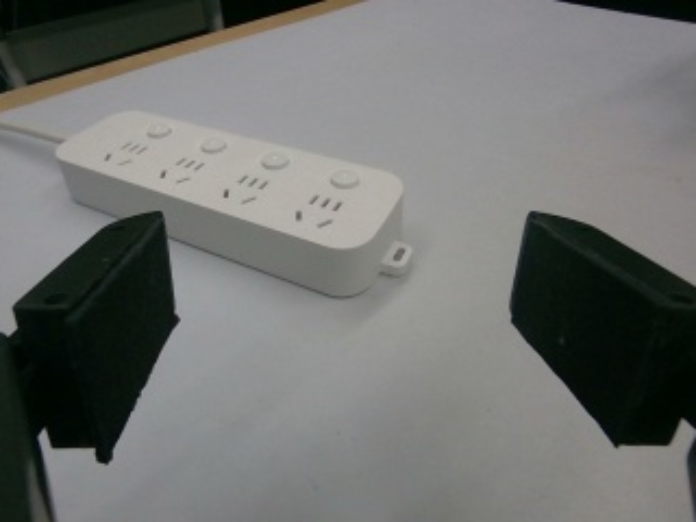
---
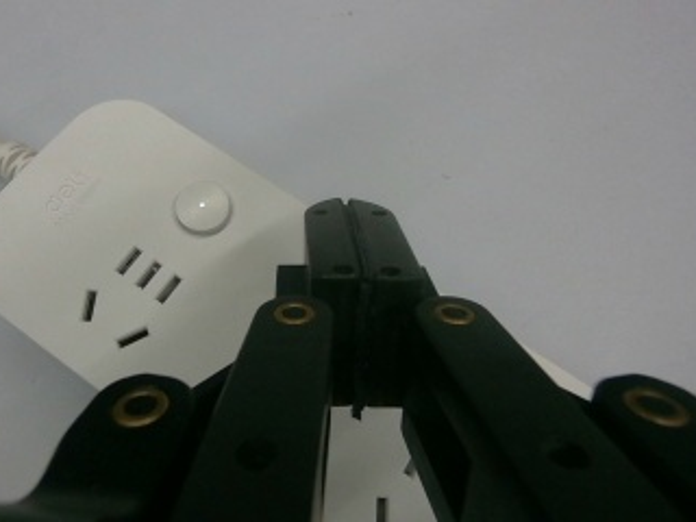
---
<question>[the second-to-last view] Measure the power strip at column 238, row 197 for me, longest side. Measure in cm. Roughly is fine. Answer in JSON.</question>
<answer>{"estimate_cm": 21}</answer>
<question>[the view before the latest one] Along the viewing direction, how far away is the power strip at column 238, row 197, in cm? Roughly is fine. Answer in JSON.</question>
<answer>{"estimate_cm": 24}</answer>
